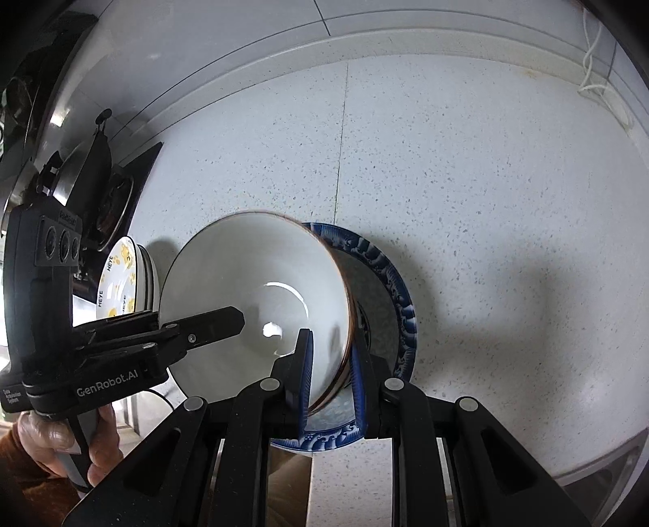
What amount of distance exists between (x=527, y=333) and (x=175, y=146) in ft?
1.963

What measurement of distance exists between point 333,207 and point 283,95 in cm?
23.7

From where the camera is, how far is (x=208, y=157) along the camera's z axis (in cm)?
31.8

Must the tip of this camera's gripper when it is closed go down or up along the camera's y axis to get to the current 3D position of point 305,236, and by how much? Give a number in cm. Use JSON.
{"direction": "up", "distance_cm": 5.6}

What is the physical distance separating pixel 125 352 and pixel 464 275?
0.728 ft

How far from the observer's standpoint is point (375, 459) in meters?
0.157

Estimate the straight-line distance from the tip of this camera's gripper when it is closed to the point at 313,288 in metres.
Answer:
0.035

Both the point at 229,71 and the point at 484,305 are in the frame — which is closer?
the point at 484,305

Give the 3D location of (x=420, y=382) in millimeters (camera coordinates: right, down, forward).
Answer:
(71, 82, 166)

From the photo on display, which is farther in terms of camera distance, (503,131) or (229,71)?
(229,71)

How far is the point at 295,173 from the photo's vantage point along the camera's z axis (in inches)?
9.88

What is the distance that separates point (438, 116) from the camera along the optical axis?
214 millimetres

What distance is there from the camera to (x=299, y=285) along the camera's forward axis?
0.509 ft

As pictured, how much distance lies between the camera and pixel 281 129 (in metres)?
0.279

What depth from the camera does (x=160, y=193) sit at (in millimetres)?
346

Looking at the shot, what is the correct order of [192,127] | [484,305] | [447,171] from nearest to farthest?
[484,305], [447,171], [192,127]

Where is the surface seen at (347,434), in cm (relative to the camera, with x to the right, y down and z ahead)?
(1.3, 10.1, 13.2)

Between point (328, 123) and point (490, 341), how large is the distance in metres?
0.280

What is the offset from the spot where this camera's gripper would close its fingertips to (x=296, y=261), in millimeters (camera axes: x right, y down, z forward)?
(-18, -44, 16)

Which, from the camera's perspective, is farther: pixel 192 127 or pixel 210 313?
pixel 192 127

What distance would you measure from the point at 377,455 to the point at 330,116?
355 millimetres

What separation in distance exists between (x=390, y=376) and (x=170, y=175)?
17.75 inches

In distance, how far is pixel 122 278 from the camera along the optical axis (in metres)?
0.281

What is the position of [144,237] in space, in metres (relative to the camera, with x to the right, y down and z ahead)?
(-0.301, -0.061, 0.329)

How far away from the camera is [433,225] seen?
192 millimetres

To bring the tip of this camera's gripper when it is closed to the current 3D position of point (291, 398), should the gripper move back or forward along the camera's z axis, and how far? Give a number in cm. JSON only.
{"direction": "back", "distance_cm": 5.6}

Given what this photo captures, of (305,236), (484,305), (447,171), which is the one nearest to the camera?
(305,236)
